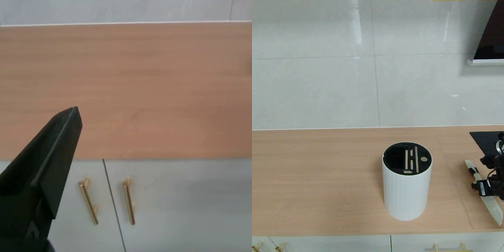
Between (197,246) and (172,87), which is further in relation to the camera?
(197,246)

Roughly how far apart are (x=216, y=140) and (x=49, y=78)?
407 mm

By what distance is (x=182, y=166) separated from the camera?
0.455 meters

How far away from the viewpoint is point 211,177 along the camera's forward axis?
18.69 inches

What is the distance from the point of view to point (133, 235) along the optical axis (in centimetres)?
67.5

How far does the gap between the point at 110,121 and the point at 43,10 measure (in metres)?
0.584

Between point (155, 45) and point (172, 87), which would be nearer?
point (172, 87)

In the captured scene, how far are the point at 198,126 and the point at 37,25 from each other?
2.306 ft

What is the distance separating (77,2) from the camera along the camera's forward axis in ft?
2.791

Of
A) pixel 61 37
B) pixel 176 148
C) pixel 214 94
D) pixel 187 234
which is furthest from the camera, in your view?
pixel 61 37

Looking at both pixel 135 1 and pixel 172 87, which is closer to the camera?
pixel 172 87

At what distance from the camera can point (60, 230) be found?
0.662 meters

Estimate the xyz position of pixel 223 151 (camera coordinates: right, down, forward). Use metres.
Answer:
(0.158, 0.041, 0.408)

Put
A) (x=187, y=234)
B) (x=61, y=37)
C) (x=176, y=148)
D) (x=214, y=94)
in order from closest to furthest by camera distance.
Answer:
(x=176, y=148), (x=214, y=94), (x=187, y=234), (x=61, y=37)

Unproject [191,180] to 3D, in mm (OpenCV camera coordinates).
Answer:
(126, 105, 486)

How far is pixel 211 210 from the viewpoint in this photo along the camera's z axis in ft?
1.863

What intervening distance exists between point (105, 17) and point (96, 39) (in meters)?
0.139

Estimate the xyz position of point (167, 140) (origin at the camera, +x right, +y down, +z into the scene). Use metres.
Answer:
(0.071, 0.025, 0.435)

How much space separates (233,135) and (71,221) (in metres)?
0.419

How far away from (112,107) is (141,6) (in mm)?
478

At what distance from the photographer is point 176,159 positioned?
43.5 centimetres

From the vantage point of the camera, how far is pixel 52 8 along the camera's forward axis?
0.870 metres

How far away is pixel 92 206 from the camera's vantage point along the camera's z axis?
1.716 feet
